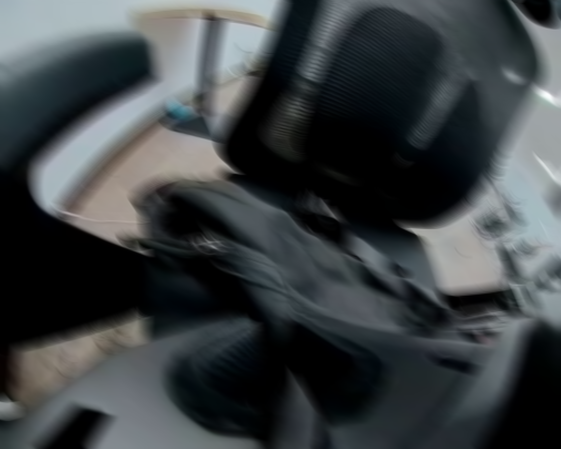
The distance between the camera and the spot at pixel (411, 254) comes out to 29.6 cm.
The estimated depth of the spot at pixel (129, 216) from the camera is 55.1 cm.
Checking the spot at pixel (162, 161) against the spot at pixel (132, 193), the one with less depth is the spot at pixel (132, 193).
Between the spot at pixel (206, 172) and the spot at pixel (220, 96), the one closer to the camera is the spot at pixel (206, 172).
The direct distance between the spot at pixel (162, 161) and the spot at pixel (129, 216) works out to 35.4 cm.
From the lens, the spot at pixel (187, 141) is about 86.1 cm away.
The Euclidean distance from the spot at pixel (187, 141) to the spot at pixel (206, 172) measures 30.5 cm.
